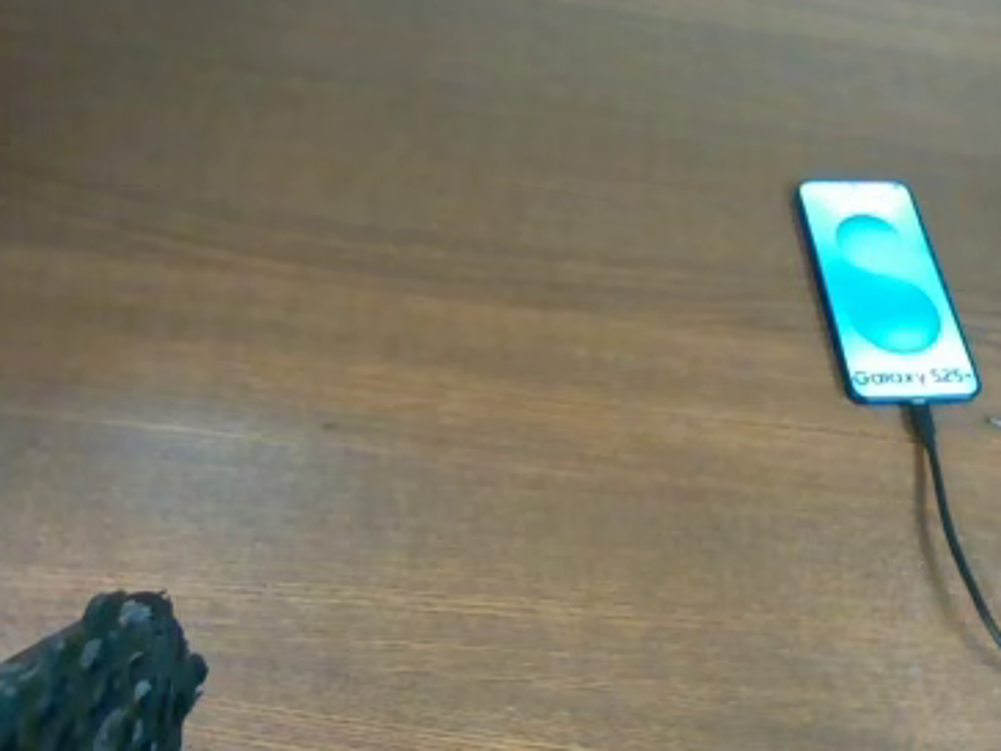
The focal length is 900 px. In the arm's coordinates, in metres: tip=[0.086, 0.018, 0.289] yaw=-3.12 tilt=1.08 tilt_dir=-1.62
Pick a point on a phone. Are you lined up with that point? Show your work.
Phone: pixel (884, 295)
Spot straight below the gripper: below the picture
Gap right in the picture ≈ 0.195 m
Gap up in the picture ≈ 0.283 m
Picture right, in the arm's axes = (cos(yaw), sin(yaw)) = (cos(-3.12), sin(-3.12)) = (-1.000, -0.022)
Picture up, in the arm's axes = (-sin(yaw), cos(yaw)) = (0.022, -1.000)
Move = gap right × picture right + gap up × picture up = 0.195 × (-1.000, -0.022) + 0.283 × (0.022, -1.000) = (-0.189, -0.287) m
Target = tip + move = (0.086, 0.018) + (-0.189, -0.287) = (-0.103, -0.269) m
Length of the move = √((-0.189)² + (-0.287)²) = 0.344 m
Lined up (within 0.02 m)? 0.344 ≥ 0.02, so no
